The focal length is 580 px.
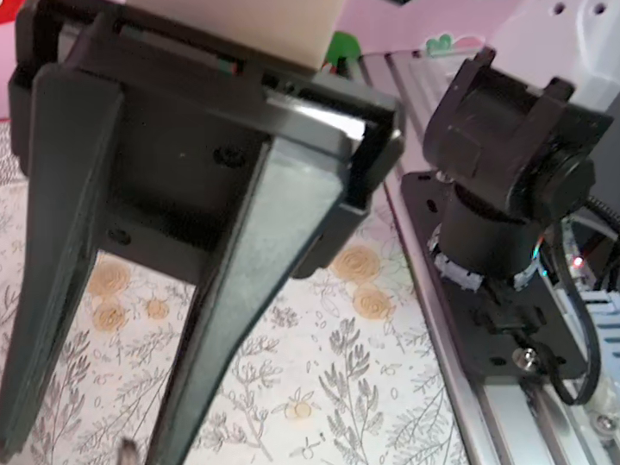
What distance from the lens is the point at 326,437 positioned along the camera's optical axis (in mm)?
395

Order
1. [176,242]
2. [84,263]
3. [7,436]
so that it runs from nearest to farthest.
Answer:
[7,436], [84,263], [176,242]

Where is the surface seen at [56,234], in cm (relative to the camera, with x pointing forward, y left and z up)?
(11.5, 5.4, 0.0)

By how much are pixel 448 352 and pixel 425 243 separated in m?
0.092

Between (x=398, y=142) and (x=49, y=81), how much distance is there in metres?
0.087

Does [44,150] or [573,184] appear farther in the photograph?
[573,184]

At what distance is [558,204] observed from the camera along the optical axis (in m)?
0.414

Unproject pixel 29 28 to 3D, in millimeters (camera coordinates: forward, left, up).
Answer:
(136, 71, 49)

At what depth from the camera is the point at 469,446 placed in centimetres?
40.6

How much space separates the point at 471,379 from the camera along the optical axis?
43.8 cm

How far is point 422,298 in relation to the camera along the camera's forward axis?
1.597 ft

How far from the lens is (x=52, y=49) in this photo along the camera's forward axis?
0.144 meters

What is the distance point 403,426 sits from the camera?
0.409m

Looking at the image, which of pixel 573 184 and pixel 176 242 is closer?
pixel 176 242

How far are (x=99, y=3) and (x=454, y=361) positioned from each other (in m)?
0.365

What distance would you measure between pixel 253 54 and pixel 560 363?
1.175 feet

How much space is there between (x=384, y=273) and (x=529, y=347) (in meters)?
0.108

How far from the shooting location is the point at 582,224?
0.540 m

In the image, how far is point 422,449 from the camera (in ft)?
1.308

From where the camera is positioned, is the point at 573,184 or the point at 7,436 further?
the point at 573,184

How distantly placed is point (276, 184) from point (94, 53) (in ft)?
0.173

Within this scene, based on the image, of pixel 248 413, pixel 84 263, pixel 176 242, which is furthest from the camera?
pixel 248 413

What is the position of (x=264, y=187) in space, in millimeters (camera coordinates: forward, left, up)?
(133, 11, 9)
